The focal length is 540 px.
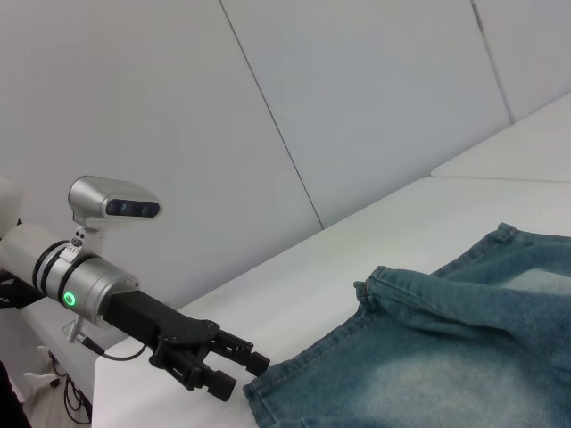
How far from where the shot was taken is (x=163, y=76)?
791mm

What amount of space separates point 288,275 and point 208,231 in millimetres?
172

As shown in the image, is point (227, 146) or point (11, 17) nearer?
point (11, 17)

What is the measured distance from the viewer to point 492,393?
0.358m

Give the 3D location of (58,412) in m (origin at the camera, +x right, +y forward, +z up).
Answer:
(-0.858, 2.013, -0.728)

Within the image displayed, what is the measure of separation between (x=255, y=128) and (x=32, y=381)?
1.928 m

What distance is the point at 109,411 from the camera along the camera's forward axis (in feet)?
1.955

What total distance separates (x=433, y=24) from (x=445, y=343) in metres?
0.645

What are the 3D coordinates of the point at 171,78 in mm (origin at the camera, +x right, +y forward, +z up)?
(-175, 795, 200)

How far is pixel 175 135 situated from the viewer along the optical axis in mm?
811

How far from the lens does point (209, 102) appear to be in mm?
818

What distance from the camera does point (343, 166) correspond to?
0.903 meters

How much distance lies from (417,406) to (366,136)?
0.591 metres

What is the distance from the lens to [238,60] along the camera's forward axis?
32.32 inches

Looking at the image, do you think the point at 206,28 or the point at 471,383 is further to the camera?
the point at 206,28

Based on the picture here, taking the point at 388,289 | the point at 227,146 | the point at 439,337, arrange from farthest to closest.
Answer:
the point at 227,146
the point at 388,289
the point at 439,337

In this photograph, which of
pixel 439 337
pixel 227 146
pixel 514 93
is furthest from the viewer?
pixel 514 93

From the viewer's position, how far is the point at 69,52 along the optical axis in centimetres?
74.6

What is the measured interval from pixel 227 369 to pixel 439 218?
13.21 inches

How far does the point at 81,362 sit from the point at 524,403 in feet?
2.222

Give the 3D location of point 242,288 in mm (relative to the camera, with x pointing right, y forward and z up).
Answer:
(-71, 787, -107)

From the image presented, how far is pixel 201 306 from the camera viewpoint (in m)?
0.794

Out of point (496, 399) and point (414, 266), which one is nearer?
point (496, 399)
